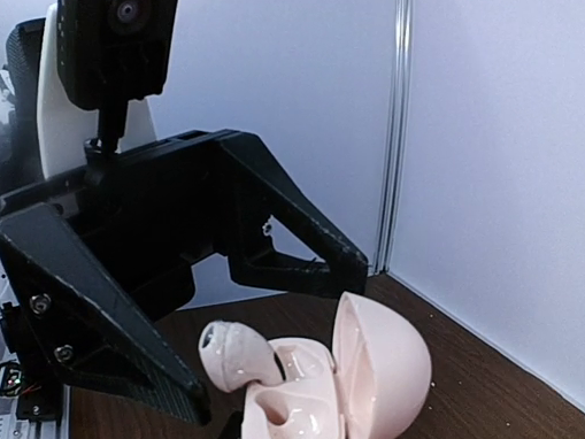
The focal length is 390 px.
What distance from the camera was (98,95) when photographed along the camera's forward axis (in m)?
0.108

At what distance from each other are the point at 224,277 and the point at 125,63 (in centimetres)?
68.9

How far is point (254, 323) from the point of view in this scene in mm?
699

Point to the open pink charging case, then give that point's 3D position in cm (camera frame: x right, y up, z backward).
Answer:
(294,429), at (0.1, -4.3, -7.1)

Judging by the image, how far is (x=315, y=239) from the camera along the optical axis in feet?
0.418

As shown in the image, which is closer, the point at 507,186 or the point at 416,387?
the point at 416,387

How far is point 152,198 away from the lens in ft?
0.459

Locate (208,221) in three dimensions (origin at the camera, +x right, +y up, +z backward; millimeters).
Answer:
(-37, -1, -168)

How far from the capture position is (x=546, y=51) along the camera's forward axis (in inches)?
19.87

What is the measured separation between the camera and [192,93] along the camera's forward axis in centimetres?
66.9

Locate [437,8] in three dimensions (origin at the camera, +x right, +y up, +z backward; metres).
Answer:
(0.308, 0.446, -0.704)

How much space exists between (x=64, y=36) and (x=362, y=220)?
2.837ft

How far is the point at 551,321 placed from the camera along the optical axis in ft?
1.784

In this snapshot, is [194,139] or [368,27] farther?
[368,27]

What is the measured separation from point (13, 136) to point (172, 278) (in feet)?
0.509

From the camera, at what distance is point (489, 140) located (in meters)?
0.650

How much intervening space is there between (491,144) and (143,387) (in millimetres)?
710

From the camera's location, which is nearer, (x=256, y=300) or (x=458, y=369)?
(x=458, y=369)
